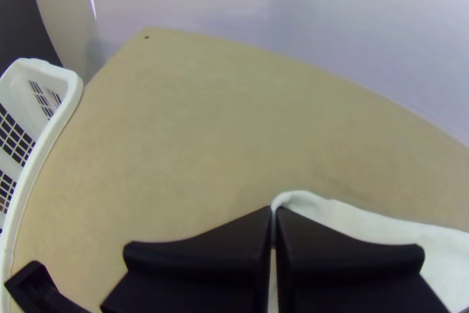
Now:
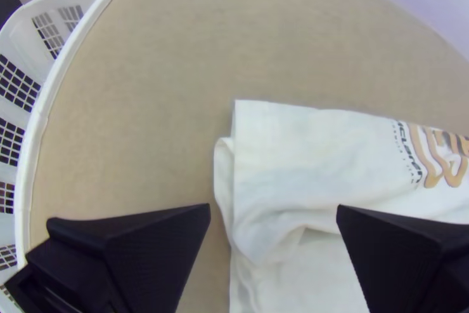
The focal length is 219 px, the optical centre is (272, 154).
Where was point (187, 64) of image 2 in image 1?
hidden
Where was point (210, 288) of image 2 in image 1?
out of view
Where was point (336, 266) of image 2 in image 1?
out of view
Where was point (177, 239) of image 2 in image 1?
on the gripper
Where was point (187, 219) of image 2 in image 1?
on the gripper
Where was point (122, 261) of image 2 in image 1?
on the gripper
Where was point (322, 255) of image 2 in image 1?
out of view
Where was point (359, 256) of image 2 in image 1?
on the gripper
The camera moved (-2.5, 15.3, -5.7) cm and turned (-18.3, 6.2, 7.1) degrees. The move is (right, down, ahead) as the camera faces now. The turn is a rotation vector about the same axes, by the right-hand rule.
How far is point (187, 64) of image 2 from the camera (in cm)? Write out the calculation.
Same point in image 1: hidden, so can't triangulate
Depth ≈ 18.5 cm
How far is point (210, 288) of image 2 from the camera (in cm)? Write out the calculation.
Same point in image 1: out of view, so can't triangulate
Depth ≈ 15.0 cm
